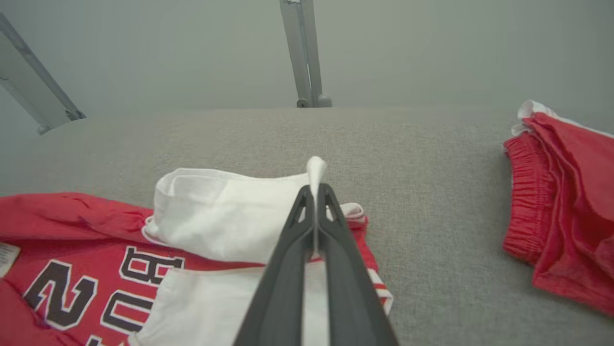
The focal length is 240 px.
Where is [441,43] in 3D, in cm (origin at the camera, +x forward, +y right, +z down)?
(52.1, 30.3, -28.6)

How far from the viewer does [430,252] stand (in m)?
0.171

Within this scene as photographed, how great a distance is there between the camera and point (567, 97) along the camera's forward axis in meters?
0.520

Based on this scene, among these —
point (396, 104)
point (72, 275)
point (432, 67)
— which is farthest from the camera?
point (396, 104)

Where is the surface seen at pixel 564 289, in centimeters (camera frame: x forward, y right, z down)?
(13.0, 15.2, 6.9)

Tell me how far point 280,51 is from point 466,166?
0.536m

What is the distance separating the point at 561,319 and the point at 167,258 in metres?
0.276

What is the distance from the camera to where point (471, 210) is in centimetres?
19.1

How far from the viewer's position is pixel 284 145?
291mm

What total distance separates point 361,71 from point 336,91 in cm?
8.6

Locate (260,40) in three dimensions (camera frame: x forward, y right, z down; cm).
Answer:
(60.1, -11.5, -33.5)

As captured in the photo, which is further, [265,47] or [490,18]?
[265,47]

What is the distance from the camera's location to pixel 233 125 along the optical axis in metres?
0.353

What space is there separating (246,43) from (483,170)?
0.606 metres

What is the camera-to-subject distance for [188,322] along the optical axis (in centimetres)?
15.5

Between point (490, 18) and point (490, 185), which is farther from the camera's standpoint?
point (490, 18)

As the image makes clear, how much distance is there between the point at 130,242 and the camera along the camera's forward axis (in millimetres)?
210

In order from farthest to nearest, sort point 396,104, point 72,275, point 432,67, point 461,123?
point 396,104 → point 432,67 → point 461,123 → point 72,275

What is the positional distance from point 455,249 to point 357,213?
0.243 ft

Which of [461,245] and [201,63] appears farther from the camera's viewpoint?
[201,63]

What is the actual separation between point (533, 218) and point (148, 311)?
267mm

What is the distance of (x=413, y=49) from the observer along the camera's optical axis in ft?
1.782

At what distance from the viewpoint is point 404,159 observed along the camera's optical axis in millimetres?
245
